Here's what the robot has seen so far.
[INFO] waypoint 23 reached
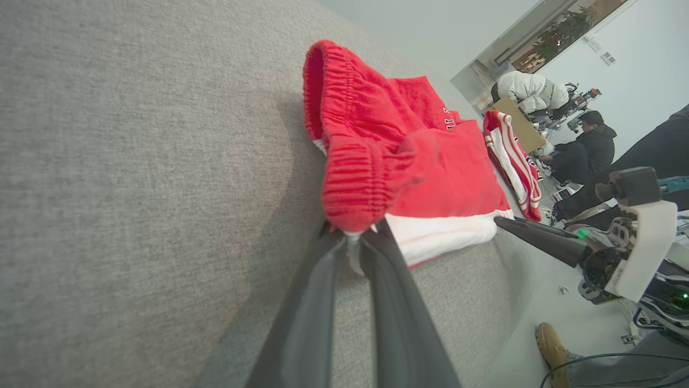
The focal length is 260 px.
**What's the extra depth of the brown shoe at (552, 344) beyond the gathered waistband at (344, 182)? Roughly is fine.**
about 81 cm

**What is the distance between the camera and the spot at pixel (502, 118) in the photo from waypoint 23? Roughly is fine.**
about 41 cm

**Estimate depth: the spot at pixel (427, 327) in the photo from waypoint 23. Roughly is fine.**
about 6 cm

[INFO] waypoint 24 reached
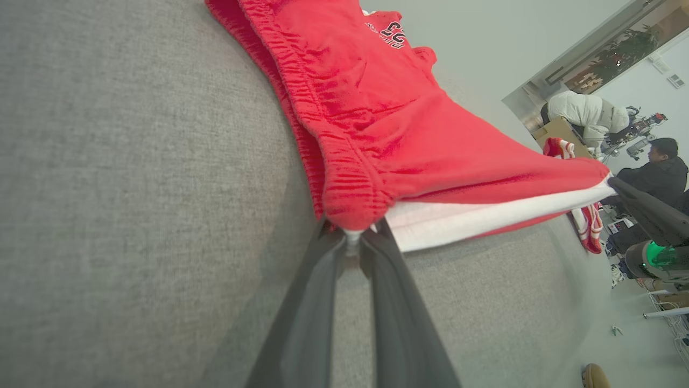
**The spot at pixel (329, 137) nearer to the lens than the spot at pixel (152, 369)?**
no

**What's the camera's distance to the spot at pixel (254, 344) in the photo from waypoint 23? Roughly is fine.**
about 10 cm

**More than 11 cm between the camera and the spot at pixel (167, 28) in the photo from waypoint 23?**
yes

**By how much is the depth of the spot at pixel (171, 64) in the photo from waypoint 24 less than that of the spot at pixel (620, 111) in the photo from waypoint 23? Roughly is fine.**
273 cm

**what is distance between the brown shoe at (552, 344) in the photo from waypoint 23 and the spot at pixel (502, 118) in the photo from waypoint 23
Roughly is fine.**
about 96 cm

